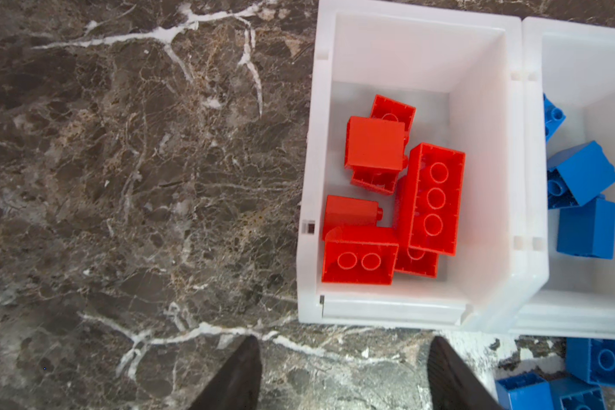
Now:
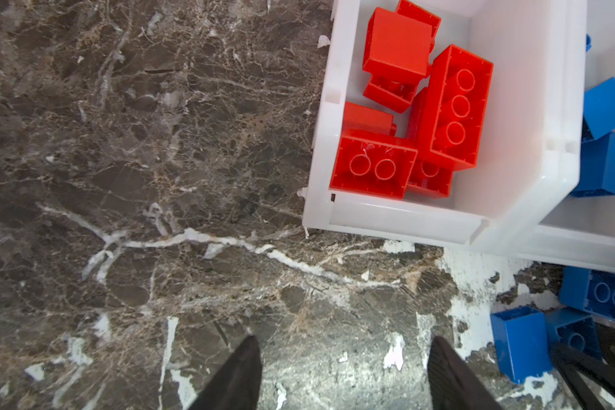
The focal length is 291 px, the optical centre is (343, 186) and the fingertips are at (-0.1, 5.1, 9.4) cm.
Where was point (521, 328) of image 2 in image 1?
[525, 398]
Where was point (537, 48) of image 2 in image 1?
[500, 147]
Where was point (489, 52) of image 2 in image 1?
[463, 135]
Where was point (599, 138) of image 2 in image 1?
[584, 204]
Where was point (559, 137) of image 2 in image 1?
[525, 235]
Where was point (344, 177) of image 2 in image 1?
[333, 272]
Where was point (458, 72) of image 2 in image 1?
[431, 166]
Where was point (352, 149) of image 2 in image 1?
[338, 249]
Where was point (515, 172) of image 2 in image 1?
[490, 264]
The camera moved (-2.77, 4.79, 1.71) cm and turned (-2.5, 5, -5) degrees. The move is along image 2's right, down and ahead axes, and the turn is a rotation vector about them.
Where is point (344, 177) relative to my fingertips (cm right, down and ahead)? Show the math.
Same point in image 1: (333, 272)
Lens distortion: small, but non-square pixels can throw off triangulation
Estimated depth ≈ 17.5 cm
Right of the camera = (x − centre x) × depth / focal length = (344 − 343) × 17.5 / 291 = 0.1 cm
Down from the camera = (y − centre y) × depth / focal length = (177 − 186) × 17.5 / 291 = -0.5 cm
From the fingertips = (right, down, depth) − fingertips = (0.1, -0.5, 17.5) − (-0.1, 5.1, 9.4) = (0.2, -5.6, 8.1) cm
Would closing now pinch that exact spot? no
